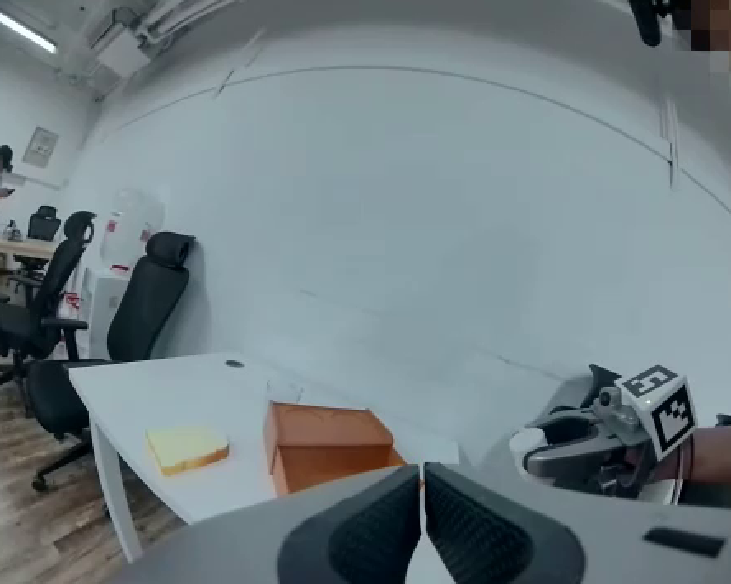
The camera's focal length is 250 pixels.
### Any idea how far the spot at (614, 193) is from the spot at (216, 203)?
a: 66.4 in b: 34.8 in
a: 66.4 in

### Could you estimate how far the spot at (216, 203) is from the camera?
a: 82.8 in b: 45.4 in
b: 45.4 in

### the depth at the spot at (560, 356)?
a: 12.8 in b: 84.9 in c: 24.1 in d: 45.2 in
c: 24.1 in

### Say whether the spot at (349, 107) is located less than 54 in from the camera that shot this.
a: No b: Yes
b: Yes

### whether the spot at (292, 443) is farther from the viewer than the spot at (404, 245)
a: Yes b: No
b: No

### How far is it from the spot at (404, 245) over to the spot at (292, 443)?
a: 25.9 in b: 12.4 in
a: 25.9 in

